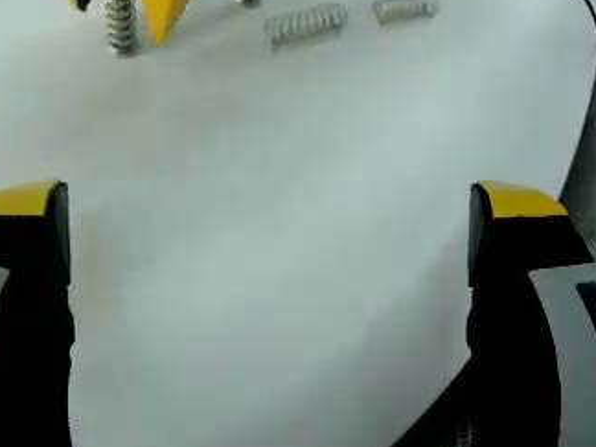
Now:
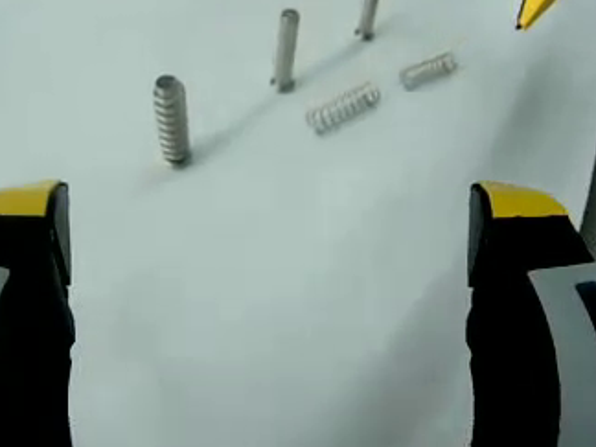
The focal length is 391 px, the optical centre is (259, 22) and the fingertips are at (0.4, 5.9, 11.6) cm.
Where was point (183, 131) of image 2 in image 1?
[133, 17]
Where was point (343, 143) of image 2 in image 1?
[303, 59]
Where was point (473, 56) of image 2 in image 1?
[456, 5]
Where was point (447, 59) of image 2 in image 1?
[428, 2]
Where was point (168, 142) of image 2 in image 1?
[116, 23]
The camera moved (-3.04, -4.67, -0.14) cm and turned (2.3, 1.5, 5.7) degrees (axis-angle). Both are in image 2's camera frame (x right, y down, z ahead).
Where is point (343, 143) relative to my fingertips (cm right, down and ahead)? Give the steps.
In image 1: (303, 59)
Lens distortion: too large to triangulate
Depth by eye ≈ 22.4 cm
Right of the camera ≈ 5.1 cm
Down from the camera ≈ 7.3 cm
Offset = (right, down, depth) − fingertips = (5.1, 7.3, 22.4) − (0.4, 5.9, 11.6) = (4.7, 1.4, 10.8) cm
Between the fingers? no
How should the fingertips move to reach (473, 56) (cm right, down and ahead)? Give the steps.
In image 1: (456, 5)
Lens distortion: too large to triangulate
Depth by eye ≈ 30.2 cm
Right of the camera ≈ 18.6 cm
Down from the camera ≈ 3.0 cm
Offset = (right, down, depth) − fingertips = (18.6, 3.0, 30.2) − (0.4, 5.9, 11.6) = (18.2, -2.9, 18.6) cm
Between the fingers? no
